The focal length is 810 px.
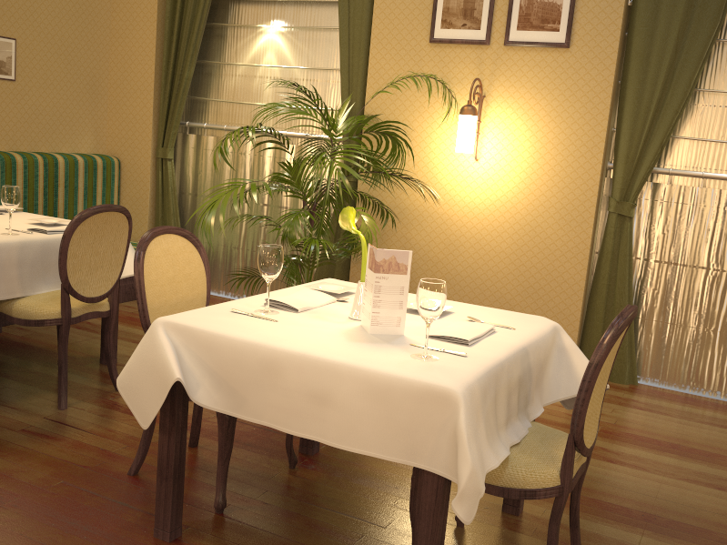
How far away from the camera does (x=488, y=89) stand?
17.0 feet

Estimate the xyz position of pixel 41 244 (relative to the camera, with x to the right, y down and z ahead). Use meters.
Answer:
(-1.53, -0.13, 3.86)

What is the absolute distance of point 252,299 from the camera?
9.52ft

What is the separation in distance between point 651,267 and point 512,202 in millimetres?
953

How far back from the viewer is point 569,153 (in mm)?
4983

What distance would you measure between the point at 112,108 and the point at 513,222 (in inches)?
137

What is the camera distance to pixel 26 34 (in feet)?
19.1

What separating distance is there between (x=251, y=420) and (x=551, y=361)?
116 centimetres

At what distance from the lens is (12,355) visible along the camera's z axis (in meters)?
4.48

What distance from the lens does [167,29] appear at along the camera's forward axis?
6220 millimetres

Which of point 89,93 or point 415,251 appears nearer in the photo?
point 415,251

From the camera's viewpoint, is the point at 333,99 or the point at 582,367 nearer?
the point at 582,367

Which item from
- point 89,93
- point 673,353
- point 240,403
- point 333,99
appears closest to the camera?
point 240,403

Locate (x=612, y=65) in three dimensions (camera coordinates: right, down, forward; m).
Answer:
(1.49, -1.24, 4.81)

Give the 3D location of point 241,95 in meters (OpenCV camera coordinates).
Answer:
(-0.95, -1.38, 6.30)

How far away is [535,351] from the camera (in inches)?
107

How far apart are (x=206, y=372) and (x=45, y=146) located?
4.34 meters

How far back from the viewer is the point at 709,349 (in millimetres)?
4899

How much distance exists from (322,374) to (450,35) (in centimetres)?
356

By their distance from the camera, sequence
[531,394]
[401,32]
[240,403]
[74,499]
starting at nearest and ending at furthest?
[240,403]
[531,394]
[74,499]
[401,32]

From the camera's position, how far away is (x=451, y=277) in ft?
17.8

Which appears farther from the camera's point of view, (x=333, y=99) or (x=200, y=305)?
(x=333, y=99)

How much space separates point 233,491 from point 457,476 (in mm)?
1299
